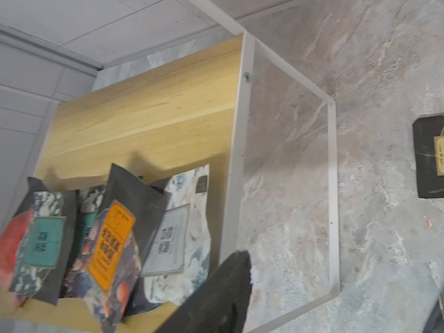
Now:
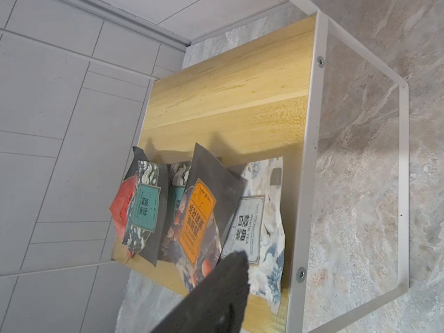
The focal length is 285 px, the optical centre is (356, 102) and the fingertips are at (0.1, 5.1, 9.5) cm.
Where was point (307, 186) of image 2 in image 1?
[234, 191]
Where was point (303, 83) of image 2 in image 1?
[231, 96]
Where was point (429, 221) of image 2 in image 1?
[356, 225]
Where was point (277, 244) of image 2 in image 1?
[202, 248]
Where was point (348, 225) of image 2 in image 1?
[281, 241]
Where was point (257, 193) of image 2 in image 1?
[182, 203]
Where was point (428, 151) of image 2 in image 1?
[354, 161]
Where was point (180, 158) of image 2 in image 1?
[90, 183]
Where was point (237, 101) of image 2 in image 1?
[161, 118]
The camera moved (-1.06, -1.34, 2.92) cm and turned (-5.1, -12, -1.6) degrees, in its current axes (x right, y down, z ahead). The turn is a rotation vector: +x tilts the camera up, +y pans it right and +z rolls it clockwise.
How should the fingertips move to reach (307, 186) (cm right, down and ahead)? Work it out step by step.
Same point in image 1: (234, 191)
Lens distortion: small
With the camera's turn undone = (234, 191) rotated by (5.1, 12, 1.6) degrees = (300, 157)
Parallax in y = 157 - 186 = -29 px
Pixels from centre = 157 - 102 = 55 px
Depth = (focal length × move down - pixels from centre × move ahead) / parallax = (285 × (-1.34) - 55 × 2.92) / (-29) = (-381.9 - 160.6) / (-29) = -542.5 / (-29) = 18.7 cm
Right of the camera ≈ -3.2 cm
Down from the camera ≈ 5.1 cm
Offset = (right, down, depth) - fingertips = (-3.2, 5.1, 18.7) - (0.1, 5.1, 9.5) = (-3.3, 0.0, 9.2) cm
Between the fingers? no
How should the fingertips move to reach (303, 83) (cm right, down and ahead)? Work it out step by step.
Same point in image 1: (231, 96)
Lens distortion: small, but non-square pixels can throw off triangulation
Estimated depth ≈ 20.3 cm
Right of the camera = (x - centre x) × depth / focal length = (303 - 356) × 20.3 / 285 = -3.8 cm
Down from the camera = (y - centre y) × depth / focal length = (83 - 102) × 20.3 / 285 = -1.4 cm
Offset = (right, down, depth) - fingertips = (-3.8, -1.4, 20.3) - (0.1, 5.1, 9.5) = (-3.9, -6.5, 10.8) cm
Between the fingers? no
